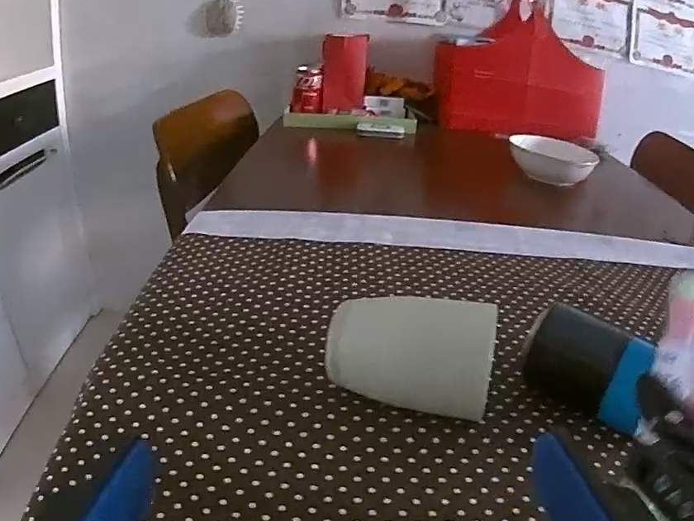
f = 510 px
[INFO] longest side of the beige cup at (x=403, y=352): 0.11 m.
[INFO] the beige cup at (x=403, y=352) real width: 0.07 m.
[INFO] depth at the white bowl at (x=554, y=162): 0.81 m.
